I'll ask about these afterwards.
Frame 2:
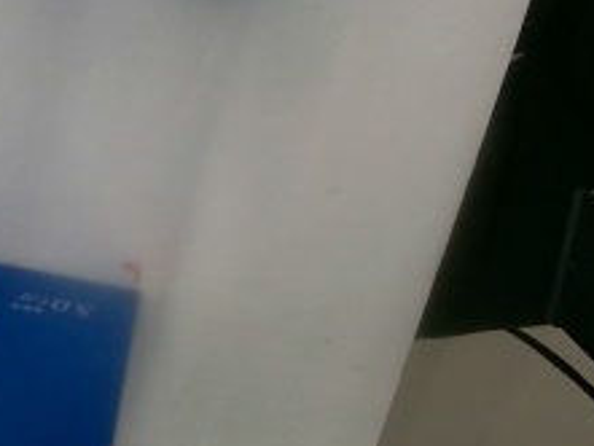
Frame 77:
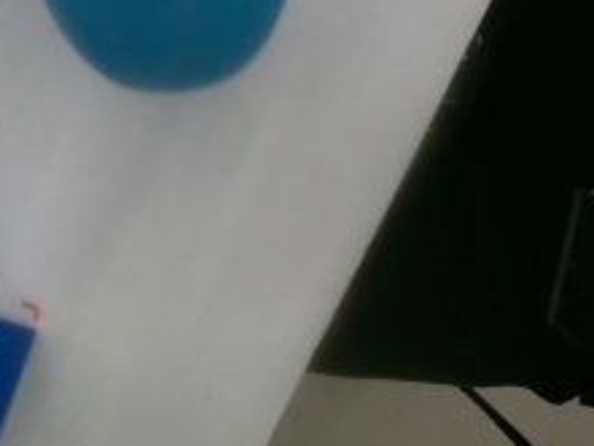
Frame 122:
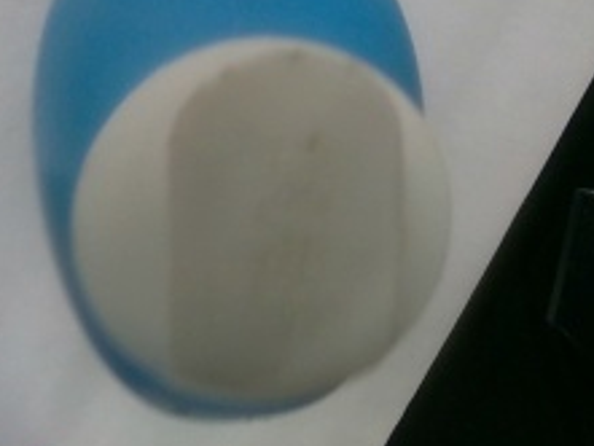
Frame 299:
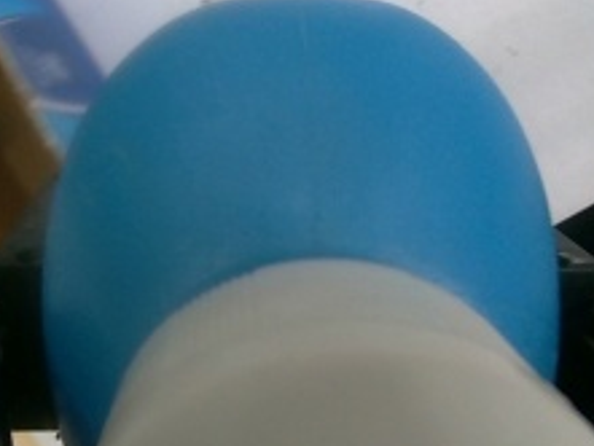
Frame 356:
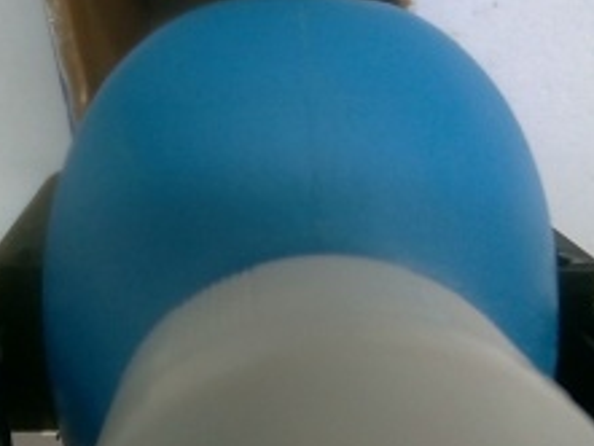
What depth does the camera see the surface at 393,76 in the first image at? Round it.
26 centimeters.
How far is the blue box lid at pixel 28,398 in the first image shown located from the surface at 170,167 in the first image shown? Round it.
11 centimeters.
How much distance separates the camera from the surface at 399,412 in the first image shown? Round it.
37 centimeters.
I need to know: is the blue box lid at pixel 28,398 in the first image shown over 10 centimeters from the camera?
Yes.
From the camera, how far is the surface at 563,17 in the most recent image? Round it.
33 centimeters.
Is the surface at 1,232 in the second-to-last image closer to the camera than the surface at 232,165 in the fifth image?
No.
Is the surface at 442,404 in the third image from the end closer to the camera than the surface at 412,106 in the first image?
No.
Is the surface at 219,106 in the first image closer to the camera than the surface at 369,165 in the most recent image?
No.
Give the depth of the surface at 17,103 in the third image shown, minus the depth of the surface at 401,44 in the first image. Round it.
-4 centimeters.
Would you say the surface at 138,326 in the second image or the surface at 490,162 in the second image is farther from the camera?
The surface at 490,162 in the second image.
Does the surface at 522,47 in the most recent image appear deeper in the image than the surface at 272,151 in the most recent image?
Yes.
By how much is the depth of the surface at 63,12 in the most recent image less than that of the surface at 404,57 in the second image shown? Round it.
12 centimeters.
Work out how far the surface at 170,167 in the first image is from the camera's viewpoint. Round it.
26 centimeters.
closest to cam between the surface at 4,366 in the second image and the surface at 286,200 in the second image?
The surface at 4,366 in the second image.
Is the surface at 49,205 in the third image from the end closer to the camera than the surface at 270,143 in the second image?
Yes.
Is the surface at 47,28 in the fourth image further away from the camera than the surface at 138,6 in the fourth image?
No.
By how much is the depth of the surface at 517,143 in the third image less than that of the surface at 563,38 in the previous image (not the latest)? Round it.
14 centimeters.
